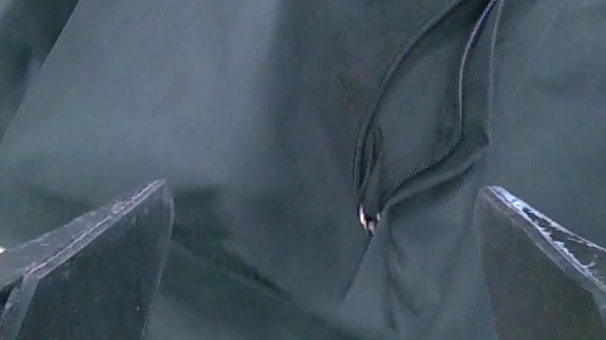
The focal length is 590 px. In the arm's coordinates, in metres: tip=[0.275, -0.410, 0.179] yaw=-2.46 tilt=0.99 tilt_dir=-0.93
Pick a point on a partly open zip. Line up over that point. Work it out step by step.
Partly open zip: at (433, 111)
Spot straight below the gripper: (317, 192)
Gap right in the picture ≈ 0.056 m
Gap up in the picture ≈ 0.039 m
Picture right, in the arm's axes = (cos(yaw), sin(yaw)) = (cos(-2.46), sin(-2.46)) = (-0.777, -0.630)
Picture up, in the arm's axes = (-sin(yaw), cos(yaw)) = (0.630, -0.777)
Move = gap right * picture right + gap up * picture up = 0.056 * (-0.777, -0.630) + 0.039 * (0.630, -0.777) = (-0.019, -0.066) m
New position = tip + move = (0.275, -0.410) + (-0.019, -0.066) = (0.256, -0.476) m
Length of the move = sqrt((-0.019)^2 + (-0.066)^2) = 0.069 m
Already lined up (within 0.02 m)? 0.069 >= 0.02, so no
